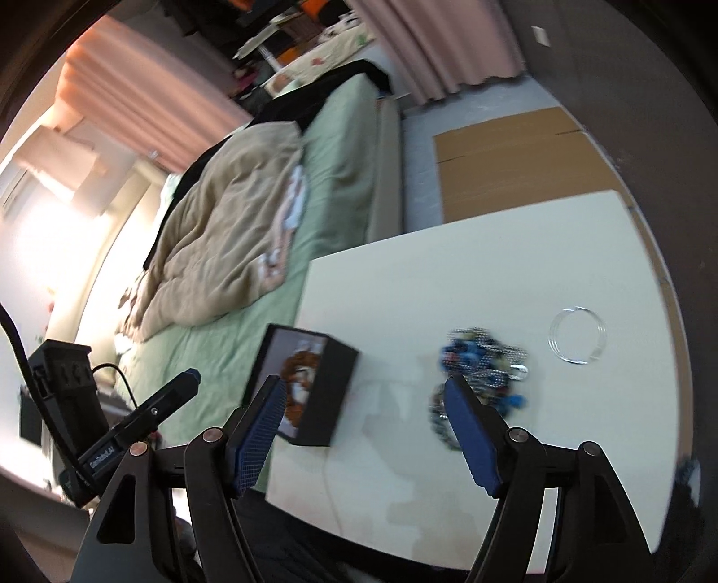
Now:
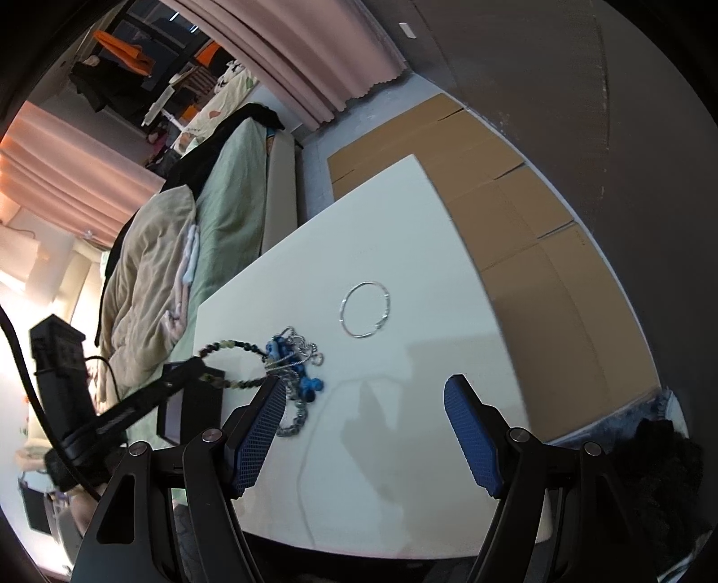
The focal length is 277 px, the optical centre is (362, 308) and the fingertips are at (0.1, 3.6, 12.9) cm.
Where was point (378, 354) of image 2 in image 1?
[591, 385]
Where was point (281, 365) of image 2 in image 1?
[478, 370]
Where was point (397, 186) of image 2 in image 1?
[595, 219]
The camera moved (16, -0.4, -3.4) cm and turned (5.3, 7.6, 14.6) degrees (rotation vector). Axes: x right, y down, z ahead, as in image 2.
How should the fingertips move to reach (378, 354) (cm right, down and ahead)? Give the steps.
In image 1: (591, 385)
Lens distortion: too large to triangulate
Depth ≈ 21.5 cm
Right of the camera = (x − centre x) × depth ÷ focal length = (378 − 362) × 21.5 ÷ 277 = 1.2 cm
Down from the camera = (y − centre y) × depth ÷ focal length = (354 − 308) × 21.5 ÷ 277 = 3.6 cm
Offset = (right, down, depth) − fingertips = (1.2, 3.6, 21.5) − (0.1, 3.6, 12.9) = (1.1, 0.0, 8.6) cm
Between the fingers? no
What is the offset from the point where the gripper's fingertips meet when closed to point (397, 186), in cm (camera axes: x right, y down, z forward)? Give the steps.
In image 1: (595, 219)
Lens distortion: too large to triangulate
Depth ≈ 26.4 cm
Right of the camera ≈ 3.6 cm
Down from the camera ≈ -12.6 cm
Offset = (right, down, depth) − fingertips = (3.6, -12.6, 26.4) − (0.1, 3.6, 12.9) = (3.5, -16.2, 13.5) cm
Between the fingers? no
